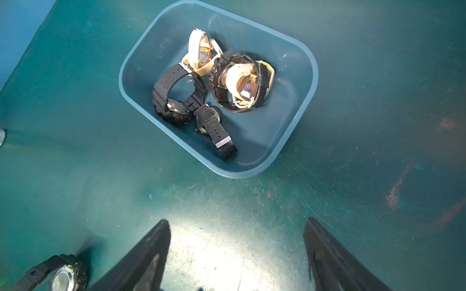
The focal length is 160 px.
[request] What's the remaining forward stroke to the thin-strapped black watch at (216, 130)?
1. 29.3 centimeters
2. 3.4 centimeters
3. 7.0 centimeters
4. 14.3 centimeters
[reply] 4. 14.3 centimeters
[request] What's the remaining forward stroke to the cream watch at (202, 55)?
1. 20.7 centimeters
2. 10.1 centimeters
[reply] 1. 20.7 centimeters
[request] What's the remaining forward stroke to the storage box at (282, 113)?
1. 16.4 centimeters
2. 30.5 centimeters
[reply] 1. 16.4 centimeters
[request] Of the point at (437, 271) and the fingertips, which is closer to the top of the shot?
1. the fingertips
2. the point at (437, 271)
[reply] 1. the fingertips
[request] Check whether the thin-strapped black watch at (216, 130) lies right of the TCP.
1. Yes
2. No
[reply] 2. No
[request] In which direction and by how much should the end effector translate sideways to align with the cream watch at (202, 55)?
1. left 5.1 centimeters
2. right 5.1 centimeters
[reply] 1. left 5.1 centimeters
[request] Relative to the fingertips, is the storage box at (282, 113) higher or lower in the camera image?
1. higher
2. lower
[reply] 1. higher
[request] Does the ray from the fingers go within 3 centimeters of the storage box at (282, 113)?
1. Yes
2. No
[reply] 2. No
